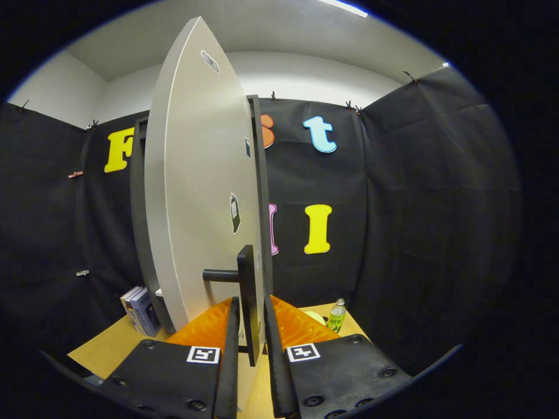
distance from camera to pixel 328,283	102.2 cm
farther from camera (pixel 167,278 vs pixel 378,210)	pixel 378,210
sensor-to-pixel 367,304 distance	95.3 cm
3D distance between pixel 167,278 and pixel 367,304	122.5 cm
